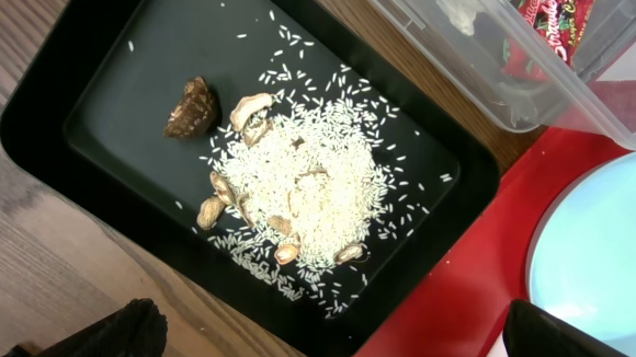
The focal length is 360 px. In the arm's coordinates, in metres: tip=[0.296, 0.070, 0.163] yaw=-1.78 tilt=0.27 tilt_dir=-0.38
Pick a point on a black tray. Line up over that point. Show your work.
Black tray: at (97, 94)
Spot straight below the gripper: (322, 196)
Error right in the picture ≈ -0.156 m
Error up in the picture ≈ 0.071 m
Picture right, in the arm's axes = (cos(yaw), sin(yaw)) = (cos(-1.78), sin(-1.78)) = (-0.208, -0.978)
Picture up, in the arm's axes = (-sin(yaw), cos(yaw)) = (0.978, -0.208)
Move = error right × picture right + error up × picture up = -0.156 × (-0.208, -0.978) + 0.071 × (0.978, -0.208) = (0.102, 0.138) m
New position = tip + move = (0.296, 0.070) + (0.102, 0.138) = (0.398, 0.208) m
Distance to move = √(0.102² + 0.138²) = 0.172 m
Lined up before moving (within 0.02 m)? 0.172 ≥ 0.02, so no
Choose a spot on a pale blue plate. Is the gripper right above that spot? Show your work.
Pale blue plate: at (605, 272)
Spot straight below the gripper: (322, 196)
Error right in the picture ≈ 0.230 m
Error up in the picture ≈ -0.065 m
Picture right, in the arm's axes = (cos(yaw), sin(yaw)) = (cos(-1.78), sin(-1.78)) = (-0.208, -0.978)
Picture up, in the arm's axes = (-sin(yaw), cos(yaw)) = (0.978, -0.208)
Move = error right × picture right + error up × picture up = 0.230 × (-0.208, -0.978) + (-0.065) × (0.978, -0.208) = (-0.111, -0.211) m
New position = tip + move = (0.296, 0.070) + (-0.111, -0.211) = (0.185, -0.141) m
Distance to move = √((-0.111)² + (-0.211)²) = 0.238 m
Lined up (within 0.02 m)? 0.238 ≥ 0.02, so no
